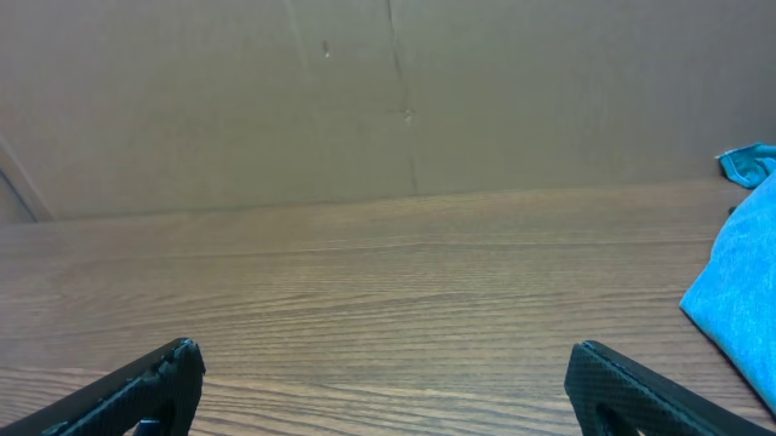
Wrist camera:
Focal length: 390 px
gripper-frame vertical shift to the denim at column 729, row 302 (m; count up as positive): -0.114
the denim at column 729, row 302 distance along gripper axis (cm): 17.7
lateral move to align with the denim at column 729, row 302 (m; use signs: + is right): 0.266
